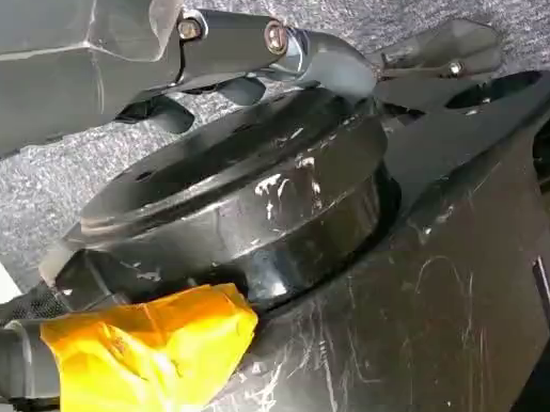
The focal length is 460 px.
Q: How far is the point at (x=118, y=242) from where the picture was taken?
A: 12.2 cm
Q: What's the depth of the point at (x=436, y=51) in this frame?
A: 53.4 cm
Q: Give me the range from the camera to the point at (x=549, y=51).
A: 50.8 cm
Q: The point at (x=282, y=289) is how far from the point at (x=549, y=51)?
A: 51.7 cm
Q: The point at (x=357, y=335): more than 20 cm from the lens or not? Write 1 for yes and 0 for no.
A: 0
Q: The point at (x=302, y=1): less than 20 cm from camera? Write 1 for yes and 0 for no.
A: 0
